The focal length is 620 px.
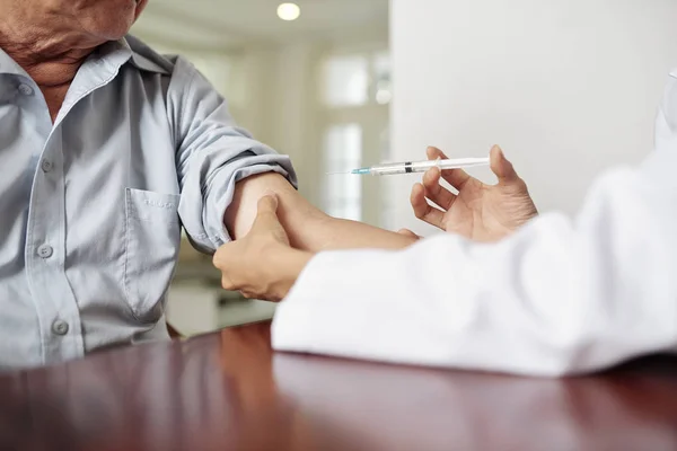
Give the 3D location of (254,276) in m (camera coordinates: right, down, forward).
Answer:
(-0.10, 0.06, 0.71)

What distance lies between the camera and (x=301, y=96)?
454 centimetres

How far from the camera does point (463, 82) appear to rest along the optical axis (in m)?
1.38

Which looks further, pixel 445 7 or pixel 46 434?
pixel 445 7

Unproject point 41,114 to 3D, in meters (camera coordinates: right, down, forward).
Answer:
(-0.46, -0.17, 0.95)

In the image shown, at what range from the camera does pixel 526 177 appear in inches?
51.6

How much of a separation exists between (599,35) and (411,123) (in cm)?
44

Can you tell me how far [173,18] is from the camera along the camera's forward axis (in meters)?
4.06

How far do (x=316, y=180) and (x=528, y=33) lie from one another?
3.11 m

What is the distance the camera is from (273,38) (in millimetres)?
4469

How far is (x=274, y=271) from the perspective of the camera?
679 mm

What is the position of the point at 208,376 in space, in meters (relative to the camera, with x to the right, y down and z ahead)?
(-0.10, 0.12, 0.47)

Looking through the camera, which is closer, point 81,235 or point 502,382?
point 502,382

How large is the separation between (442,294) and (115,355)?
29 centimetres

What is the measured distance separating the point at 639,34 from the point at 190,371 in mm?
1132

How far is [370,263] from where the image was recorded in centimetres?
50

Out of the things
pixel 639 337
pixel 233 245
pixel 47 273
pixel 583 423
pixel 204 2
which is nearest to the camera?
pixel 583 423

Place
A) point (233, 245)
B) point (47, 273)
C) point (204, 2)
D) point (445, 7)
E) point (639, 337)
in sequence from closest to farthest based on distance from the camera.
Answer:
point (639, 337), point (233, 245), point (47, 273), point (445, 7), point (204, 2)

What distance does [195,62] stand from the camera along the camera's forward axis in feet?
14.6

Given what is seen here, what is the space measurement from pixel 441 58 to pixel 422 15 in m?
0.11

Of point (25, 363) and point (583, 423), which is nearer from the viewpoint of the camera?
point (583, 423)

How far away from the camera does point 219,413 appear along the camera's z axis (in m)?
0.38

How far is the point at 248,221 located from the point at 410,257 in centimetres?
51
